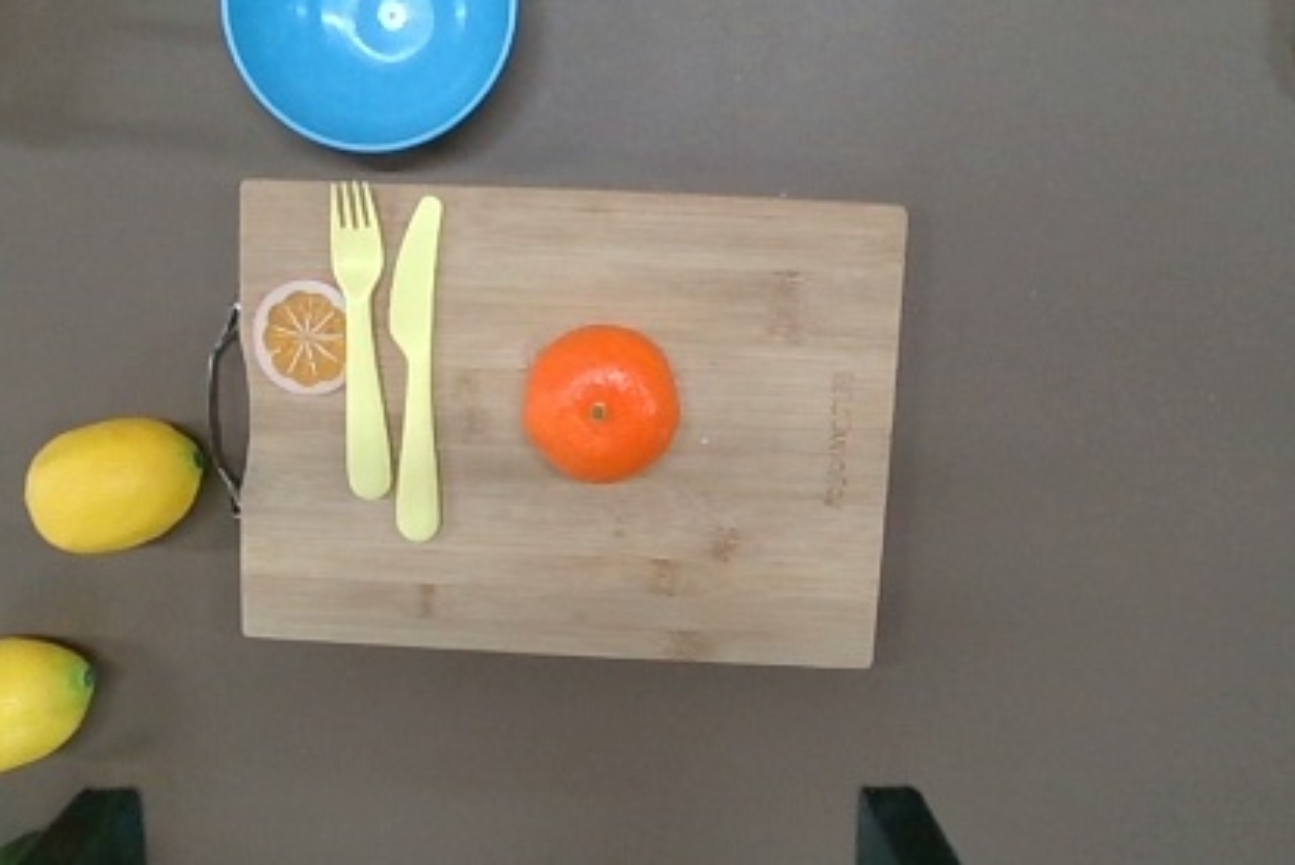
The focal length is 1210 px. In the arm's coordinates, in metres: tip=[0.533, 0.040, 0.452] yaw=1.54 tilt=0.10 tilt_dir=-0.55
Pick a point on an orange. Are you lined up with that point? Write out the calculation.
Orange: at (603, 407)
Spot straight below the gripper: (602, 335)
Gap right in the picture: about 0.001 m
Gap up in the picture: about -0.029 m
Picture right, in the arm's axes = (cos(yaw), sin(yaw)) = (cos(1.54), sin(1.54)) = (0.031, 1.000)
Picture up, in the arm's axes = (-sin(yaw), cos(yaw)) = (-1.000, 0.031)
Move = gap right * picture right + gap up * picture up = 0.001 * (0.031, 1.000) + (-0.029) * (-1.000, 0.031) = (0.029, 0.000) m
Goal = tip + move = (0.533, 0.040) + (0.029, 0.000) = (0.562, 0.040) m
Distance to move = sqrt(0.029^2 + 0.000^2) = 0.029 m
Lined up (within 0.02 m)? 0.029 >= 0.02, so no
